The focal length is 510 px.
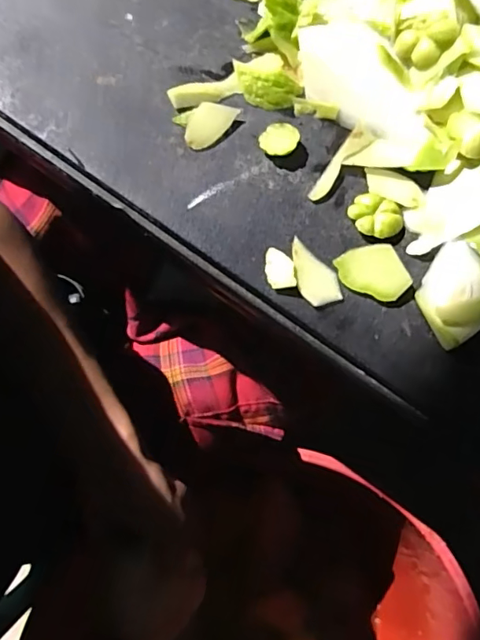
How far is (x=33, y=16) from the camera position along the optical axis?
0.40 metres

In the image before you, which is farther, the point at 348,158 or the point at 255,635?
the point at 255,635

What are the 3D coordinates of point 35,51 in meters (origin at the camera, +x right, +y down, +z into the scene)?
(-0.159, -0.208, 0.395)

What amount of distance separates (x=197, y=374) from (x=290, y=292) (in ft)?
0.55

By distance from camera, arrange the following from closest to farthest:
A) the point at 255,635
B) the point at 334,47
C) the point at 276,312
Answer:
1. the point at 276,312
2. the point at 334,47
3. the point at 255,635

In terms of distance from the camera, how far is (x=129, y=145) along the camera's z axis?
1.236 feet

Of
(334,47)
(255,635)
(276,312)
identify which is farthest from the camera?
(255,635)

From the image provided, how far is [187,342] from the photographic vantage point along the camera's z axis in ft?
1.69

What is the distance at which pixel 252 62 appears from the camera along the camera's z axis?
1.298 feet

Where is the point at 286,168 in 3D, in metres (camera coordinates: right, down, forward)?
(0.035, -0.113, 0.379)

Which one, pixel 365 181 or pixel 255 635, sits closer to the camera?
pixel 365 181

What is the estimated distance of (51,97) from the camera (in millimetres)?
385

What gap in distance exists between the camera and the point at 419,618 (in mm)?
615

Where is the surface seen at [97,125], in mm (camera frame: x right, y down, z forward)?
(-106, -145, 379)

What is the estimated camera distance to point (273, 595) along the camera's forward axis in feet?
2.61

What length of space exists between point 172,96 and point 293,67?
3.86 inches

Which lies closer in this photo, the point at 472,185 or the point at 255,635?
the point at 472,185

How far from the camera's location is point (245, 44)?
403mm

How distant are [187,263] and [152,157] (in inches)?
3.32

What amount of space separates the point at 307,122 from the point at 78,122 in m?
0.17

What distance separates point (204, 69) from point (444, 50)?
6.98 inches

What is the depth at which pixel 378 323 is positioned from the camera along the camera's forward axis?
352 mm

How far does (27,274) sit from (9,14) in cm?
21.4
